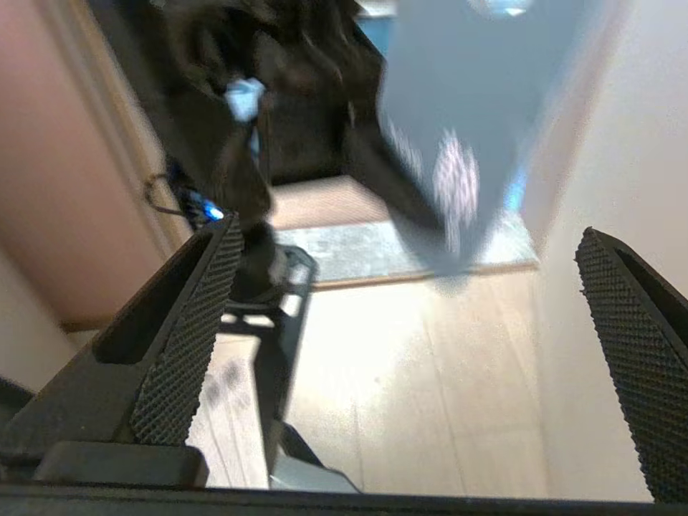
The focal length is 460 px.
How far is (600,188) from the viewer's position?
2.272 ft

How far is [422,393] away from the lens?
1042 mm

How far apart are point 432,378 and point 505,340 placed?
0.665 ft

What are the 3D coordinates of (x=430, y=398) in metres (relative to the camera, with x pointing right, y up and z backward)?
(0.194, -0.316, -1.029)

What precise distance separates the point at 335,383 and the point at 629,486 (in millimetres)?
677

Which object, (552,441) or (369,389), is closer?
(552,441)

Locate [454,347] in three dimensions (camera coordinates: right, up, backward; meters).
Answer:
(0.266, -0.218, -1.106)

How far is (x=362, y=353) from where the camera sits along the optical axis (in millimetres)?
1155

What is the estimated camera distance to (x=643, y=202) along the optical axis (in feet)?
1.823

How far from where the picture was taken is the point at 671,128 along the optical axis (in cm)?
51.2

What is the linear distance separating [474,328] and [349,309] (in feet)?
1.107

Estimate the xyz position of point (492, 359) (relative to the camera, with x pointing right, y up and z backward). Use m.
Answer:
(0.348, -0.238, -1.063)

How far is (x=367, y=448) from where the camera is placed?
979 millimetres

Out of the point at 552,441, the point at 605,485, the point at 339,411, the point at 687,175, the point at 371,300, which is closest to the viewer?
the point at 687,175

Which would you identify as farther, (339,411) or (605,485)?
(339,411)

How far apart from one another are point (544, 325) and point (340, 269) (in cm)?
60.6

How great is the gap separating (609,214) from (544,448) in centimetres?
51.4

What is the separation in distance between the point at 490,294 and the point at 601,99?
60.7 cm

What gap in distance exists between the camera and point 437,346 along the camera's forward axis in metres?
1.120

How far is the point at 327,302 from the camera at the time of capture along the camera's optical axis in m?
1.304

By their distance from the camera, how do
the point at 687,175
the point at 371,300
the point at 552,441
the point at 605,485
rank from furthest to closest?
the point at 371,300, the point at 552,441, the point at 605,485, the point at 687,175

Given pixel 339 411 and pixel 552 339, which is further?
pixel 339 411

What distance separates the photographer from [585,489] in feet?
2.224
